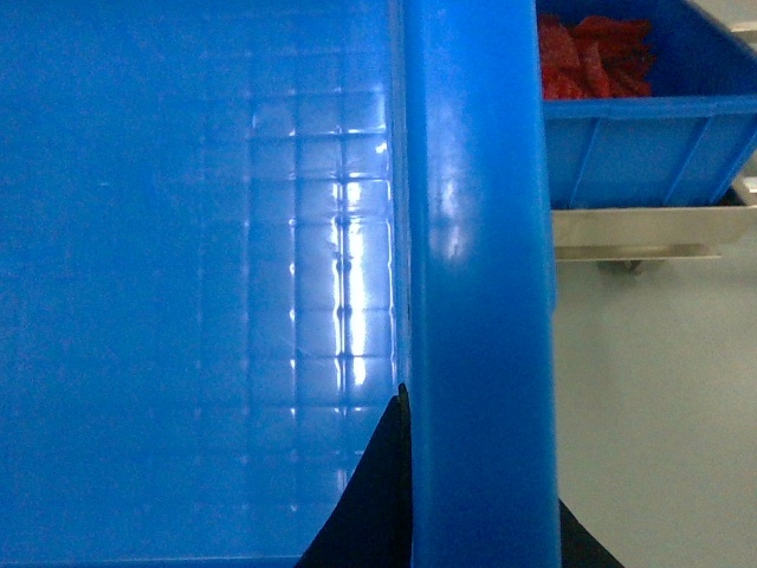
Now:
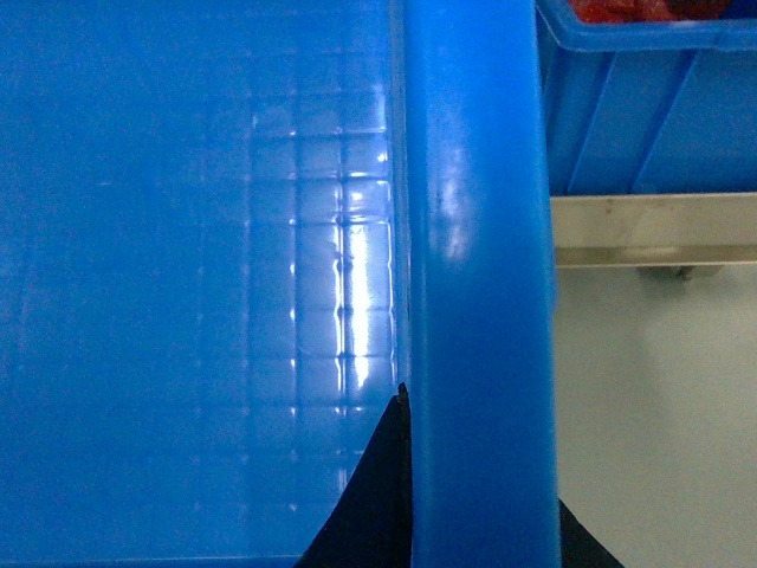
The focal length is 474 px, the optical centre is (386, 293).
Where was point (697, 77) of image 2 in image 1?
[604, 130]
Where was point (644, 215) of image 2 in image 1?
[578, 223]
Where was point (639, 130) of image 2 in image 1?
[570, 164]
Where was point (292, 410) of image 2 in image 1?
moved
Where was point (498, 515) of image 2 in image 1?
on the gripper
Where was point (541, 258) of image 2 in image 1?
on the gripper
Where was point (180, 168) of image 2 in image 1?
moved
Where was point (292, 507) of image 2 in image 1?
moved
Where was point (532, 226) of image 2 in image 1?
on the gripper
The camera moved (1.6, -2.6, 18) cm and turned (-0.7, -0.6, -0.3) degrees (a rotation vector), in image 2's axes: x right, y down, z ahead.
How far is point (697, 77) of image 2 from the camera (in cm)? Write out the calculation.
Same point in image 1: (604, 130)
Lens distortion: small
With the camera's turn undone = (604, 130) rotated by (0.7, 0.6, 0.3) degrees = (612, 124)
Parallax in x = 612 - 697 = -85 px
Pixels from centre = 612 - 386 = 226 px
Depth = (focal length * move right - pixels from centre * move ahead) / parallax = (474 * 1.6 - 226 * 18) / (-85) = (758.4 - 4068) / (-85) = -3309.6 / (-85) = 38.9 cm
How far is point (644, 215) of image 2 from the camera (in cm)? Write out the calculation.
Same point in image 1: (578, 223)
Lens distortion: small
With the camera's turn undone = (578, 223) rotated by (0.7, 0.6, 0.3) degrees = (585, 218)
Parallax in x = 585 - 644 = -59 px
Pixels from centre = 585 - 386 = 199 px
Depth = (focal length * move right - pixels from centre * move ahead) / parallax = (474 * 1.6 - 199 * 18) / (-59) = (758.4 - 3582) / (-59) = -2823.6 / (-59) = 47.9 cm
